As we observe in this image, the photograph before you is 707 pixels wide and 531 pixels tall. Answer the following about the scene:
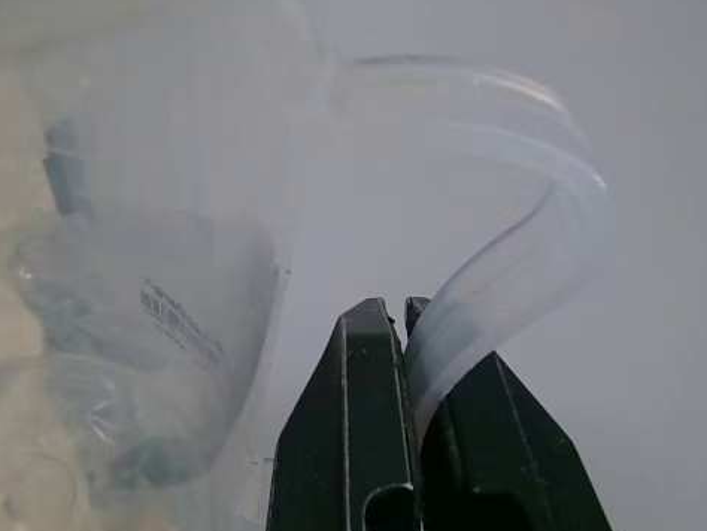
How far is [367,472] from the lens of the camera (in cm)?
6.2

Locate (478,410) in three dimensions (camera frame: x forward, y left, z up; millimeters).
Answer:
(71, -15, -17)

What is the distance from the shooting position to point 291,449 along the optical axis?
66 millimetres

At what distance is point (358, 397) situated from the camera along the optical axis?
70 mm

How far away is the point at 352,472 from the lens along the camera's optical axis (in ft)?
0.203

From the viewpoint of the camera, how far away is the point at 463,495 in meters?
0.064

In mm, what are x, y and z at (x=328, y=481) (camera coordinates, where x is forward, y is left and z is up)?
(62, 3, -23)

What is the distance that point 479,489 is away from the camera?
0.208 feet

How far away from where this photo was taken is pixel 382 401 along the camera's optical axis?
69 mm

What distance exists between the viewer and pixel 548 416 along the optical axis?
7.1cm

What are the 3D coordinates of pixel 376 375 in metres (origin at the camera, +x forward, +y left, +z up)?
(0.072, -0.003, -0.013)

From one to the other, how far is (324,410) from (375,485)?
1.2cm

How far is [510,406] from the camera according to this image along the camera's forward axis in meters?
0.072
